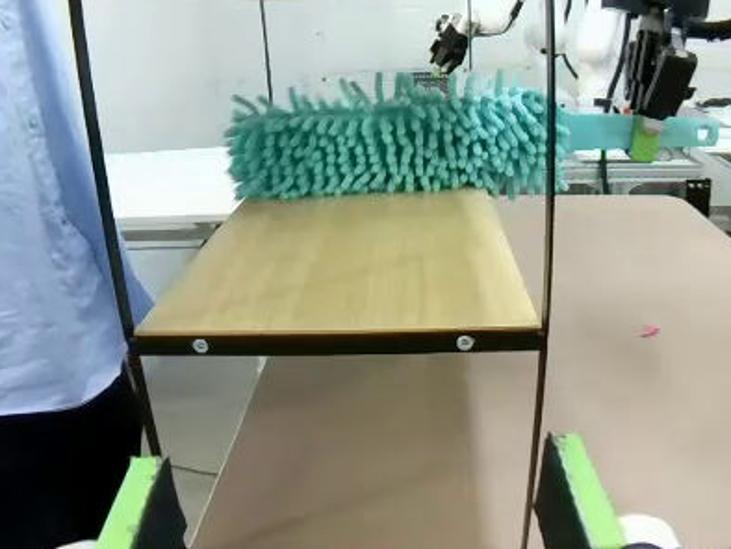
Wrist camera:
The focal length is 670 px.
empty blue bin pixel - Not in the image
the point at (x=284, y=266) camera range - 39.0 centimetres
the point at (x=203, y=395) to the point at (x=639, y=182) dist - 151.7 centimetres
